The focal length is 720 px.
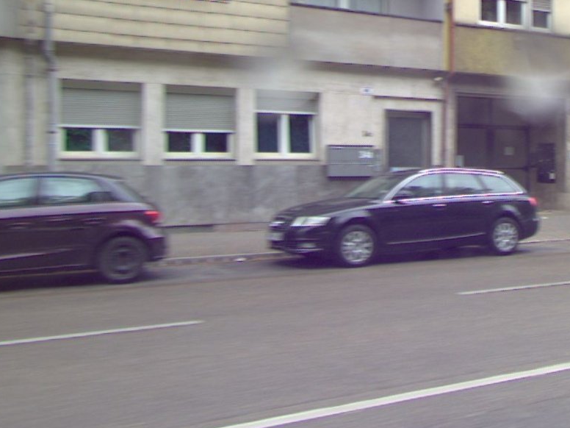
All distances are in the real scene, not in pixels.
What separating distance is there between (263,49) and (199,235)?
174 inches

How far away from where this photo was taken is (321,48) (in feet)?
51.0

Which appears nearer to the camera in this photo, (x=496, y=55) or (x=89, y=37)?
(x=89, y=37)

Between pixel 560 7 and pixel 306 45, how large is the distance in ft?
23.9

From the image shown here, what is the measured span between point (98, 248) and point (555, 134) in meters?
13.0

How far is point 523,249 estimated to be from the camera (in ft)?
36.7

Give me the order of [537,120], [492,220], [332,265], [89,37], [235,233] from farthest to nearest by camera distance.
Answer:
[537,120]
[89,37]
[235,233]
[492,220]
[332,265]

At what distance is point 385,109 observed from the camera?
16.7 meters

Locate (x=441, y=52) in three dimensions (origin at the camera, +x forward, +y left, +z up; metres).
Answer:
(16.54, -3.67, 3.64)

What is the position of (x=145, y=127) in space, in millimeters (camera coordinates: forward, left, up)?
(14646, 2644, 1623)

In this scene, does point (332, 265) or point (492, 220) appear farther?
point (492, 220)

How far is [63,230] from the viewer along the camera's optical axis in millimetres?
9769

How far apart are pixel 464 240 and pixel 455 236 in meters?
0.60

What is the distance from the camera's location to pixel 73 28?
13.8 meters

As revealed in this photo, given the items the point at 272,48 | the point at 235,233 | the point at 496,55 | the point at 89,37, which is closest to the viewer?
the point at 235,233

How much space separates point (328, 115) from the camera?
52.3 feet

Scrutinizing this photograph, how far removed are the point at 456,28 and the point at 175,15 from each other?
6.60 m

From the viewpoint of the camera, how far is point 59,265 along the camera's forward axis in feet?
34.3

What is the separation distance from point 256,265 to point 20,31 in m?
6.84

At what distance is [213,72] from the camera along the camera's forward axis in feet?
49.3

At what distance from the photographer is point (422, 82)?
16731 millimetres

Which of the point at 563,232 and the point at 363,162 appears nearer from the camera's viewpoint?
the point at 563,232

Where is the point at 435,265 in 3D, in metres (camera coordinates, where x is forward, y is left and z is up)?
(9.54, -2.00, -0.66)
